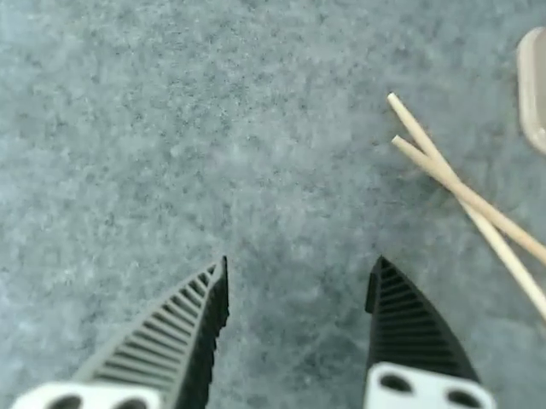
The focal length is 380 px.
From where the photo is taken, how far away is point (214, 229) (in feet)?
0.507

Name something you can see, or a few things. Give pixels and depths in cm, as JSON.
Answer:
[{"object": "chopsticks", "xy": [465, 196], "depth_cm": 15.6}]

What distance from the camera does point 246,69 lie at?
166 mm

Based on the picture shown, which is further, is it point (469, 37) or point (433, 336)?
point (469, 37)

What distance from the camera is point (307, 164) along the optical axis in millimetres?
161

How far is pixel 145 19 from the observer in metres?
0.168

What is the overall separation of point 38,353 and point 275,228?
0.331 ft

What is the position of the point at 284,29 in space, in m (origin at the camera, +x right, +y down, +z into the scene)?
(0.005, -0.078, 0.170)

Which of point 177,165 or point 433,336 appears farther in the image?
point 177,165

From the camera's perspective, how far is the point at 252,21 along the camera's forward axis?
0.170m

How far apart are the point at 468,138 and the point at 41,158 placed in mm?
178

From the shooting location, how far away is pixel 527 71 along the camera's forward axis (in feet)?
0.538

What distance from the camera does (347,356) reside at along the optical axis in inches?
5.84

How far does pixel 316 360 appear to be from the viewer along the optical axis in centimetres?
14.8

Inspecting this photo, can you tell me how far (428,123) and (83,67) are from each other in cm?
14.9

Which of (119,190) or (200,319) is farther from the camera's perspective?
(119,190)

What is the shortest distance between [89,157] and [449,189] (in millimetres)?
148

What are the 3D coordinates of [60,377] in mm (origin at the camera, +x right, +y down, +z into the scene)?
(-79, 64, 145)
